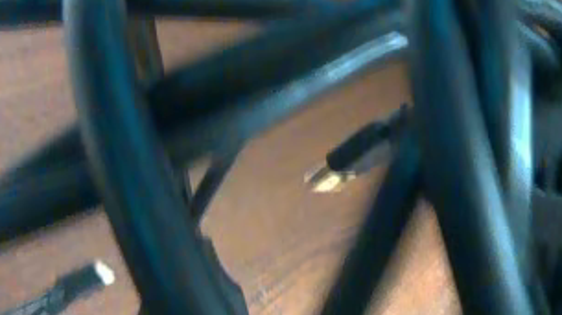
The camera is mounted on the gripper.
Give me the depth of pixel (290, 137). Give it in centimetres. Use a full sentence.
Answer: Pixel (290, 137) lies at roughly 65.7cm from the camera.
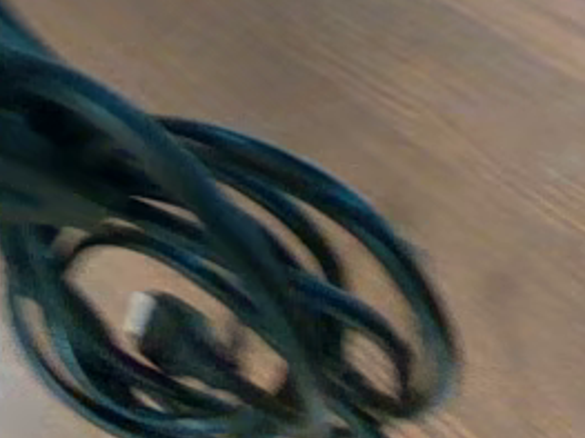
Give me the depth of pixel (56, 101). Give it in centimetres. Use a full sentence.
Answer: Pixel (56, 101) lies at roughly 12.6cm from the camera.
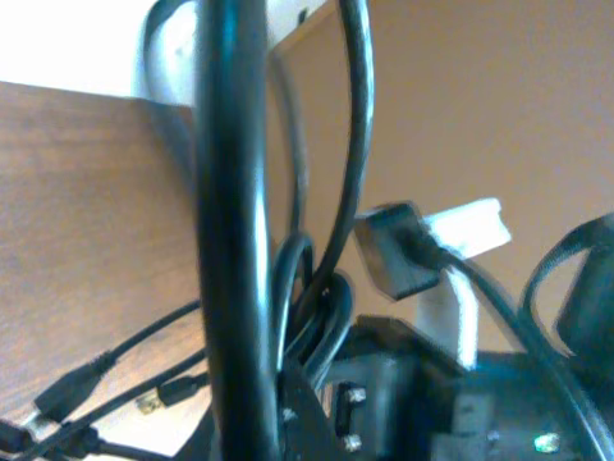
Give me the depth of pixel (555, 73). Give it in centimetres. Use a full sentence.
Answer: Pixel (555, 73) lies at roughly 72.2cm from the camera.
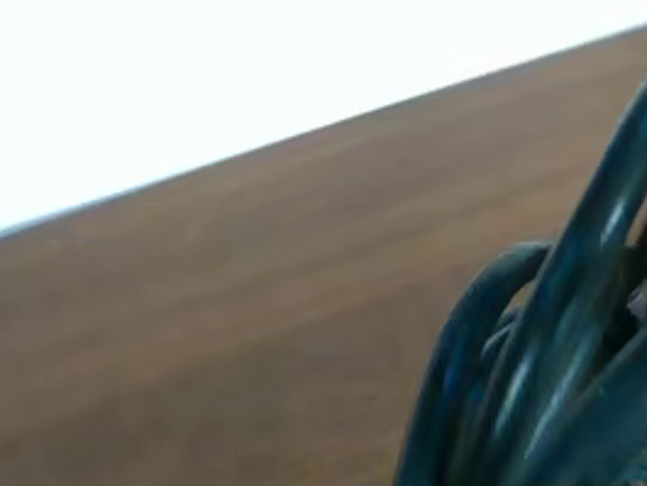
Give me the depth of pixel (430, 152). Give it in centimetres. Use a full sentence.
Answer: Pixel (430, 152) lies at roughly 53.7cm from the camera.
